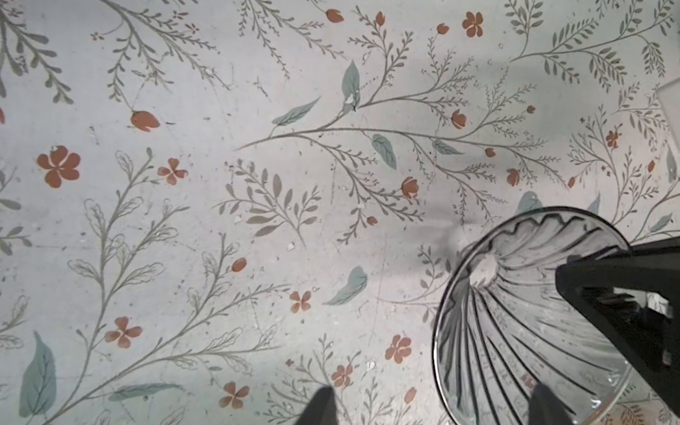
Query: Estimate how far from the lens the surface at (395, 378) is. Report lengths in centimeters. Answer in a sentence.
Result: I'd say 28.2 centimeters.
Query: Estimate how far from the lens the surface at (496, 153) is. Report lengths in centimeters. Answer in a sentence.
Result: I'd say 28.2 centimeters.
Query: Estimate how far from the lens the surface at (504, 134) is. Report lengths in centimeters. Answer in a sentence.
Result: I'd say 28.2 centimeters.
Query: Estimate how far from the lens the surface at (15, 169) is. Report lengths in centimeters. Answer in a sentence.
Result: I'd say 23.0 centimeters.
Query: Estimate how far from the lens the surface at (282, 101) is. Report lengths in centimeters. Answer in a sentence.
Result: I'd say 25.0 centimeters.
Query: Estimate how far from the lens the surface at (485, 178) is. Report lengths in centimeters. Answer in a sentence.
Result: I'd say 28.2 centimeters.
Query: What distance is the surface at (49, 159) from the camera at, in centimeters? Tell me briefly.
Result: 23.2 centimeters or so.
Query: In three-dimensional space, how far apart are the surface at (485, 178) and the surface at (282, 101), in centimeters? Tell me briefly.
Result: Roughly 13.7 centimeters.
